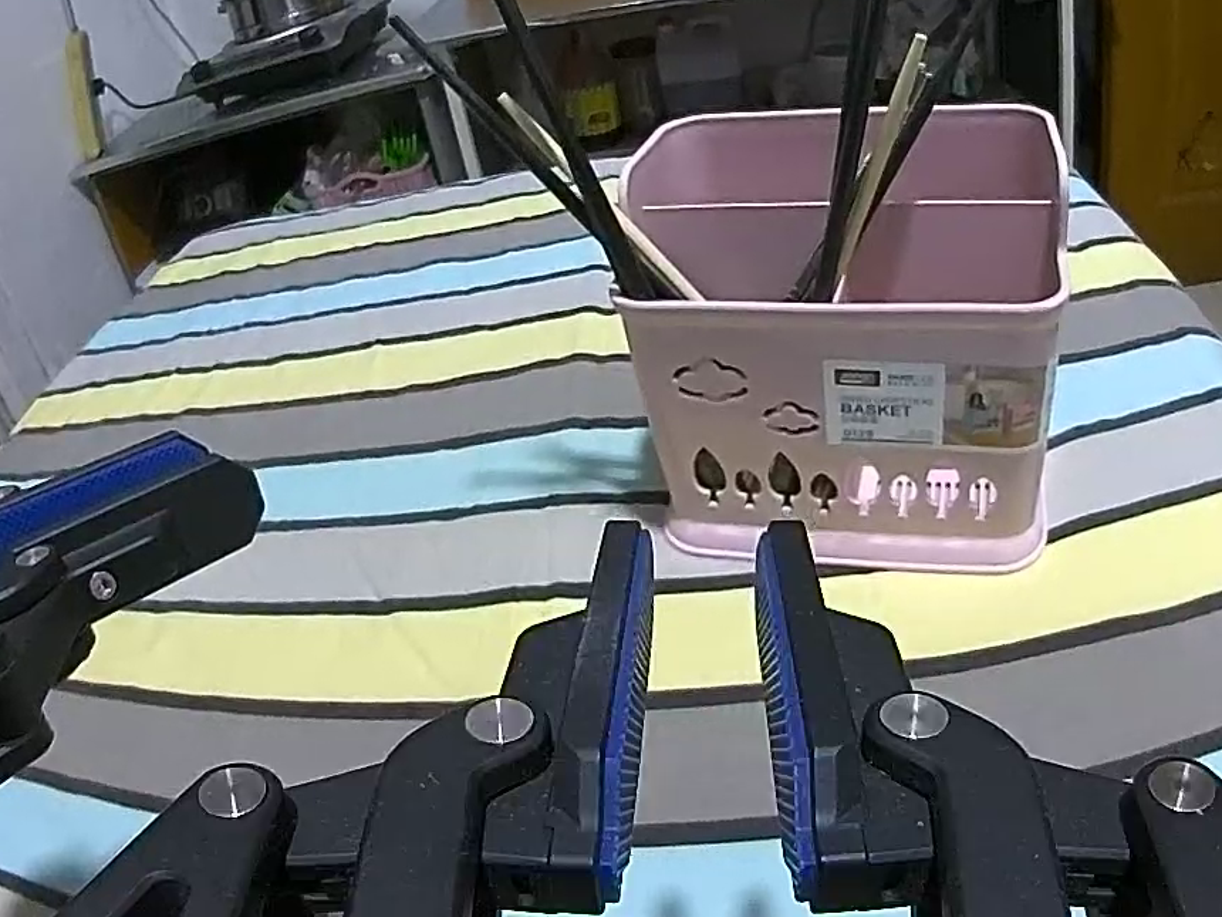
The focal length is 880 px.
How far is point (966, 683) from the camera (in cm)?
25.6
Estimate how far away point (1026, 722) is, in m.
0.238
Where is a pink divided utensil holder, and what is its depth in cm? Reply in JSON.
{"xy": [887, 418], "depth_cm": 27.5}
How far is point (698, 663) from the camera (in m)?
0.282
